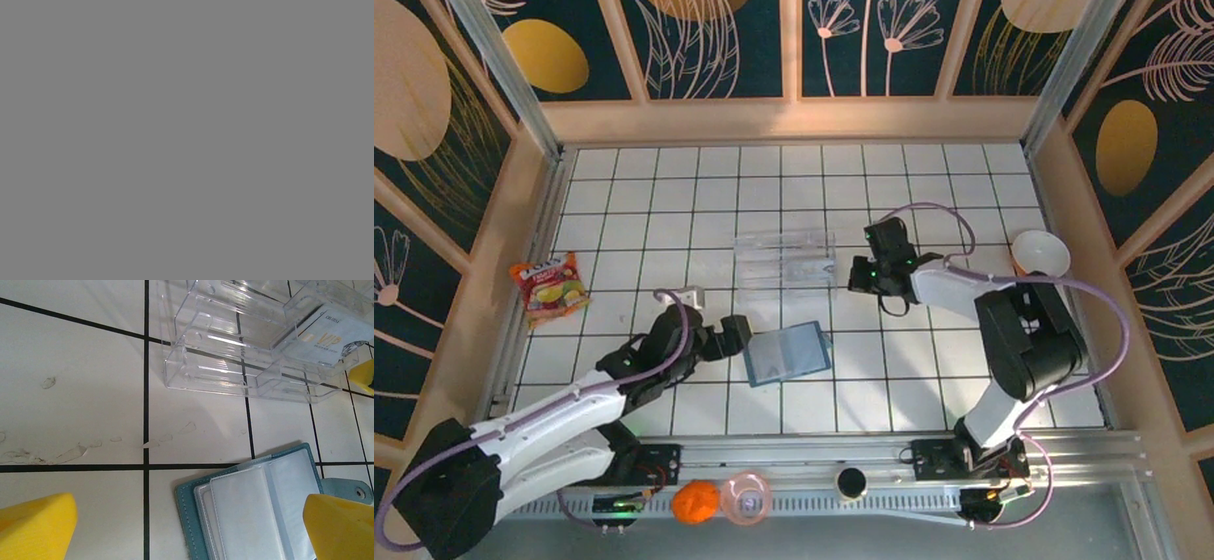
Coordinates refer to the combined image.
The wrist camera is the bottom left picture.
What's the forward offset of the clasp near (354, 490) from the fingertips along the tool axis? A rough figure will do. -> 9 cm
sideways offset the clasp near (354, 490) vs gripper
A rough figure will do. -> right by 15 cm
